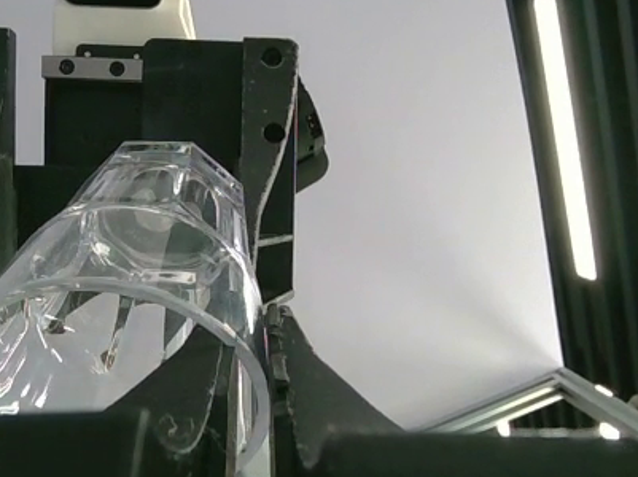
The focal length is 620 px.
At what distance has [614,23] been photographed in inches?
93.21

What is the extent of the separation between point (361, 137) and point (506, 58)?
229 millimetres

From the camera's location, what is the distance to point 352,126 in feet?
2.652

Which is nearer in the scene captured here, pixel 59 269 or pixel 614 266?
pixel 59 269

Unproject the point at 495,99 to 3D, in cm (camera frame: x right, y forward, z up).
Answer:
(23.8, 86.4, 18.9)

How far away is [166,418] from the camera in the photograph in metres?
0.079

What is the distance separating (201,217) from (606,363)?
12.770ft

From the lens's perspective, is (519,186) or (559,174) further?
(559,174)

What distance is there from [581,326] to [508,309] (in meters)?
2.770

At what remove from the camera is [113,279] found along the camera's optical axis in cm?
10.4

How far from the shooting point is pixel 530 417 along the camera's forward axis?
1.037m

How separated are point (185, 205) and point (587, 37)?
2709mm

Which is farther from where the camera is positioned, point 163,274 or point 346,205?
point 346,205

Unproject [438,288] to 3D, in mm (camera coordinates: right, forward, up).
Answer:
(168, 901, -71)

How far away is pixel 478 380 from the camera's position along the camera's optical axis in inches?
37.77

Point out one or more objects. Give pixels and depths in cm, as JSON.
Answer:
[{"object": "cup", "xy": [118, 282], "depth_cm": 10.3}]

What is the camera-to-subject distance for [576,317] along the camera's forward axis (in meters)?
3.415

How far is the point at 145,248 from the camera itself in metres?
0.116
